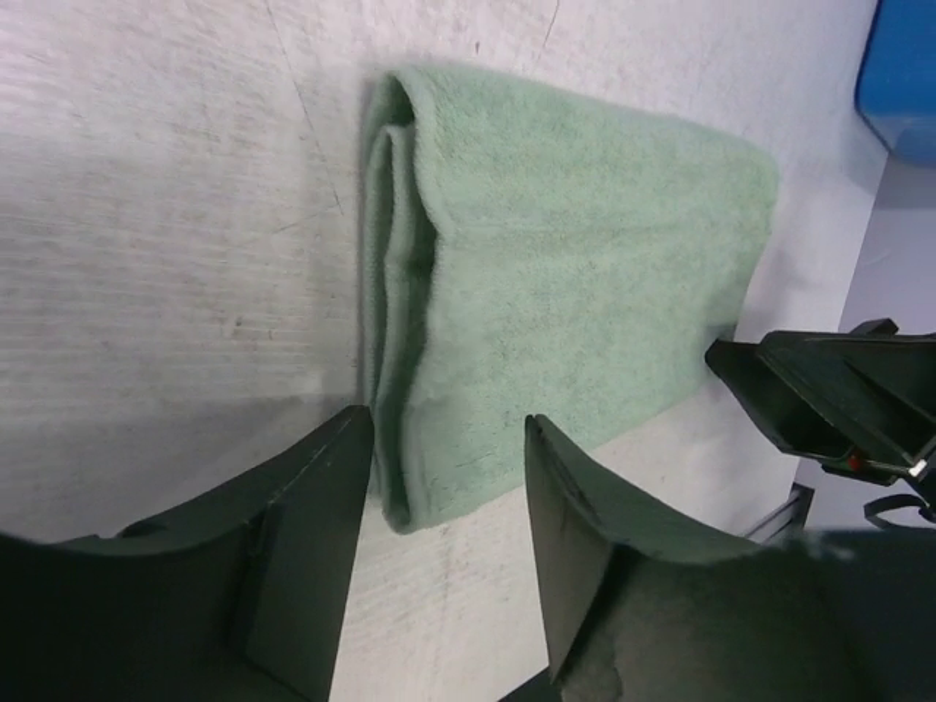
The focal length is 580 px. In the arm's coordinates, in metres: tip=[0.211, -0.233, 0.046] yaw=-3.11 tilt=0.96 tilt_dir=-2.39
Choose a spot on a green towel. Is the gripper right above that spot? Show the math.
Green towel: pixel (563, 244)
Where the gripper would land: (381, 396)
Error right in the picture ~ 0.076 m
Error up in the picture ~ 0.038 m
Picture right, in the arm's axes = (cos(yaw), sin(yaw)) = (cos(-3.11), sin(-3.11)) = (-1.000, -0.032)
Picture up, in the arm's axes = (-sin(yaw), cos(yaw)) = (0.032, -1.000)
Move = error right * picture right + error up * picture up = 0.076 * (-1.000, -0.032) + 0.038 * (0.032, -1.000) = (-0.075, -0.040) m
Target = tip + move = (0.211, -0.233) + (-0.075, -0.040) = (0.136, -0.273) m
Distance to move = sqrt((-0.075)**2 + (-0.040)**2) = 0.085 m
Lined up (within 0.02 m)? 0.085 >= 0.02, so no
